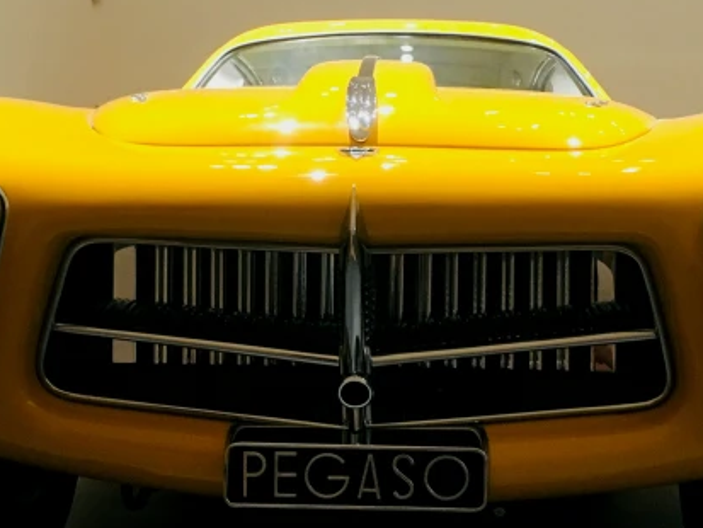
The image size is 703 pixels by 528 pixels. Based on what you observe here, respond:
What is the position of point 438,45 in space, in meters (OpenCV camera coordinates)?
(0.25, -0.61, 2.70)

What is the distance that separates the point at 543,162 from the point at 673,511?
1209 millimetres

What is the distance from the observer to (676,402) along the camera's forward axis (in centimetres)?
125

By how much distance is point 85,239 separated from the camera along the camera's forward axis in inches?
49.2

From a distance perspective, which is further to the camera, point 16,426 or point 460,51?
point 460,51

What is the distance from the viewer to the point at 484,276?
146cm

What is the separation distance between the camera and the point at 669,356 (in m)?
1.25

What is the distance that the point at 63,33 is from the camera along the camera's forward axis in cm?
600

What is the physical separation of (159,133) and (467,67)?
1.45 meters

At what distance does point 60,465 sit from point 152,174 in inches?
17.0

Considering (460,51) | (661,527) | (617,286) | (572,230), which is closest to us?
(572,230)

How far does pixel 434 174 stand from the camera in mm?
1228

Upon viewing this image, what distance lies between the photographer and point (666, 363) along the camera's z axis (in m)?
1.26

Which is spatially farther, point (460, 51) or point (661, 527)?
point (460, 51)

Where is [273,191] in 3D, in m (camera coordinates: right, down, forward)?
(-0.10, -0.09, 1.22)

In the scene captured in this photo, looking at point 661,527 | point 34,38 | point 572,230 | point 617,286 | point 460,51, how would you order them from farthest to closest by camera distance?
point 34,38 → point 460,51 → point 661,527 → point 617,286 → point 572,230

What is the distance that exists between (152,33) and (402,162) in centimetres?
538

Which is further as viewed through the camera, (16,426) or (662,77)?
(662,77)

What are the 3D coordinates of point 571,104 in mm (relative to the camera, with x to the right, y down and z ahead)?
(366, -263, 1584)

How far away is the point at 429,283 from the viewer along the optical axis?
1446mm

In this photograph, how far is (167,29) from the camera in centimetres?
627

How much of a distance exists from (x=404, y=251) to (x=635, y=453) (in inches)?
16.3

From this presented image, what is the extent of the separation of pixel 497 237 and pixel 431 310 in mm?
274
